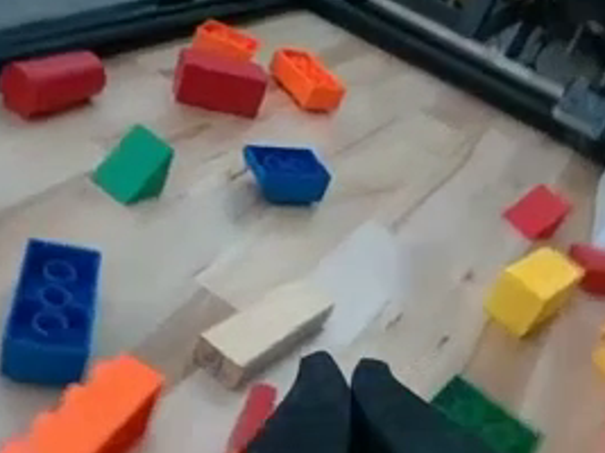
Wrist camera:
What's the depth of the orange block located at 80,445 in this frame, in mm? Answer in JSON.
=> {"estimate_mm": 226}
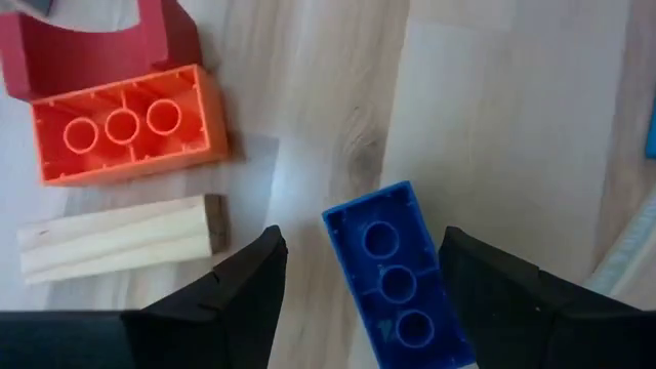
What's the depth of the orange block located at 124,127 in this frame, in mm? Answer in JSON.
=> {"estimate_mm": 121}
